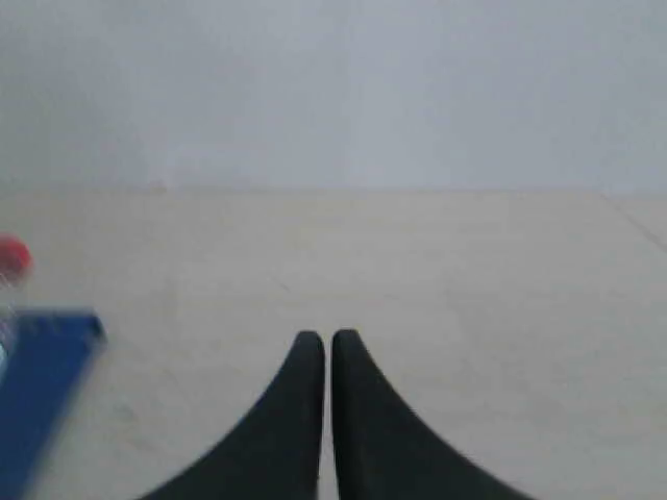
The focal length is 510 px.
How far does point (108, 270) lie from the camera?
523mm

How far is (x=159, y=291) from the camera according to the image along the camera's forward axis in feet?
1.613

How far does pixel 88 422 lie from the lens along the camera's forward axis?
0.358 meters

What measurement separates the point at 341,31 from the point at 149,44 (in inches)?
8.77

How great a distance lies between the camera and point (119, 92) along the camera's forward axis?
0.631 m

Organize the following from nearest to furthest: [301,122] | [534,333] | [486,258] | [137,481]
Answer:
[137,481]
[534,333]
[486,258]
[301,122]

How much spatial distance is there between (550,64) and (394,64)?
0.183 m

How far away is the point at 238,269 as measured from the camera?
0.526m

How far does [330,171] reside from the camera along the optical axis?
0.685 meters

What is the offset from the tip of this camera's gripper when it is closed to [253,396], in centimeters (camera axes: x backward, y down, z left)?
(-25.7, 9.1, 5.7)

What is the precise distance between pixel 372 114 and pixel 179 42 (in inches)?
9.54

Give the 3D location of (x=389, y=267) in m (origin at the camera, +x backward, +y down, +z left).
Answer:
(-0.533, 0.040, -0.059)

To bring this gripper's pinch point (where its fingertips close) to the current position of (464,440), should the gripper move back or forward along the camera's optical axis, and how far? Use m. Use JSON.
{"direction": "forward", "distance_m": 0.223}

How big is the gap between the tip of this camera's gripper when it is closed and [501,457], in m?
0.264

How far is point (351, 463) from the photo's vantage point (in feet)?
0.225

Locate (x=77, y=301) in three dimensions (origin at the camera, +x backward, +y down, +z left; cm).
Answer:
(-47.8, 6.7, 23.5)

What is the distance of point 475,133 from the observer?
25.80 inches

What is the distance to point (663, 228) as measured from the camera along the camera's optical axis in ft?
2.031

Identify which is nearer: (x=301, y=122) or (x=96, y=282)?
(x=96, y=282)

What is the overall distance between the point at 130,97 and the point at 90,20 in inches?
3.64

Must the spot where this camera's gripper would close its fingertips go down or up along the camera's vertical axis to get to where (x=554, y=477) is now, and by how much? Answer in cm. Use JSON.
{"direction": "down", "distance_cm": 12.1}

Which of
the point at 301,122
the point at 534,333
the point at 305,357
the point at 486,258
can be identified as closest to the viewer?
the point at 305,357

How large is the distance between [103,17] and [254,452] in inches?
24.92

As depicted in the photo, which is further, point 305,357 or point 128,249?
point 128,249

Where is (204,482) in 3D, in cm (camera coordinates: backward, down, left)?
(-6.2, 3.0, 1.5)

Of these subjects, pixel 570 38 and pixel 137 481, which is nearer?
pixel 137 481

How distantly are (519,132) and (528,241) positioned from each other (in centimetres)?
15.3
